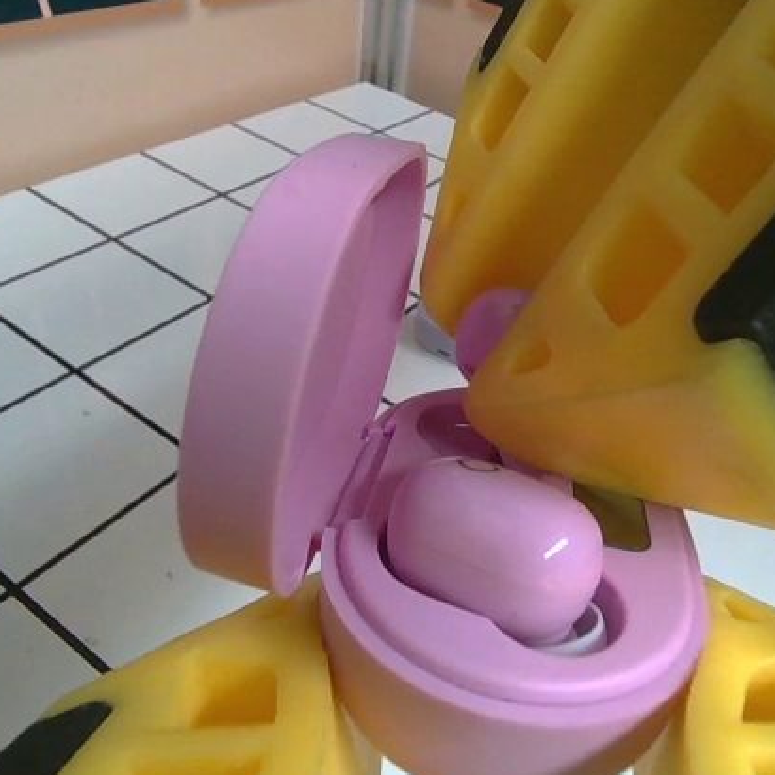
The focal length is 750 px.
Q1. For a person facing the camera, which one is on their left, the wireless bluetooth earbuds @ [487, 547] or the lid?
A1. the wireless bluetooth earbuds

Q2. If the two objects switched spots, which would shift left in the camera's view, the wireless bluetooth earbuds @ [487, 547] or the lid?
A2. the wireless bluetooth earbuds

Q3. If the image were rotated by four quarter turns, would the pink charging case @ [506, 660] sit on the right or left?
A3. right

